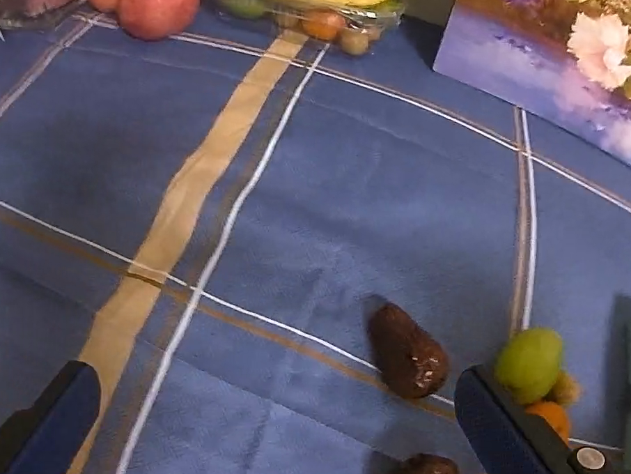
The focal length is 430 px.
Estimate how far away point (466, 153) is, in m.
0.306
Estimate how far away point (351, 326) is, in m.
0.232
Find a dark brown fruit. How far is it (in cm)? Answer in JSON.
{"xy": [408, 360], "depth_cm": 20.1}
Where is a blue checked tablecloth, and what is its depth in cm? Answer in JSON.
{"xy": [58, 181], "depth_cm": 26.5}
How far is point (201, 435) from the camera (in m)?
0.196
